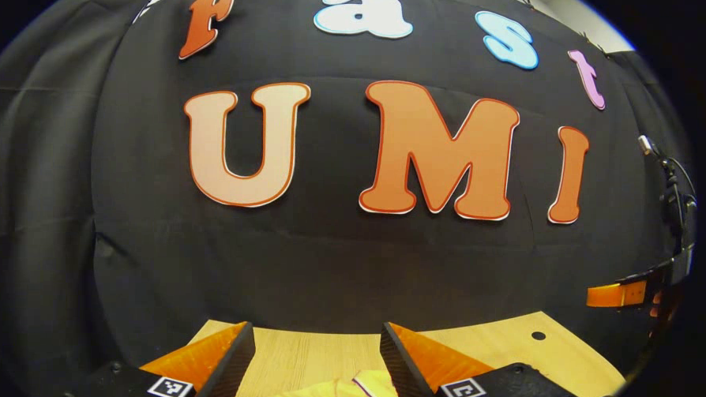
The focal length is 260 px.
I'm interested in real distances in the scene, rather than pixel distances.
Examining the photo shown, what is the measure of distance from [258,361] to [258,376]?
0.182 ft

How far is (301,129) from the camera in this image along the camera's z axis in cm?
52.5

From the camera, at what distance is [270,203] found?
550 millimetres

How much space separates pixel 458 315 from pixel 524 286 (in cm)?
22.1

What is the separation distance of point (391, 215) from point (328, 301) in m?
0.286

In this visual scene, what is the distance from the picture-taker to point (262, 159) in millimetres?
541

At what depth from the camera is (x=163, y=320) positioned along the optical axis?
1.642 feet

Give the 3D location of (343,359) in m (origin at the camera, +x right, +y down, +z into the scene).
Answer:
(-0.008, 0.438, 0.494)

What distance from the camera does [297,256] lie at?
1.840 ft

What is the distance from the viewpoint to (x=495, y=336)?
0.552 m

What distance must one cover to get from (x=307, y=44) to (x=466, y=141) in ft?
1.467

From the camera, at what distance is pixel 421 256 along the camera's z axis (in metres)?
0.554

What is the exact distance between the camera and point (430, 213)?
0.538 meters

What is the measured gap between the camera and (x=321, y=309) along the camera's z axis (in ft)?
1.898

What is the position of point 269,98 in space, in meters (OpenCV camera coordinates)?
(-0.181, -0.266, 0.516)

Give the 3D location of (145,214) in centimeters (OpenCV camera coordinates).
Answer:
(-54.2, 3.4, 50.1)

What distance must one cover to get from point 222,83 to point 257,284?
1.959 feet

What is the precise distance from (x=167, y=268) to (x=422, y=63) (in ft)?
2.901
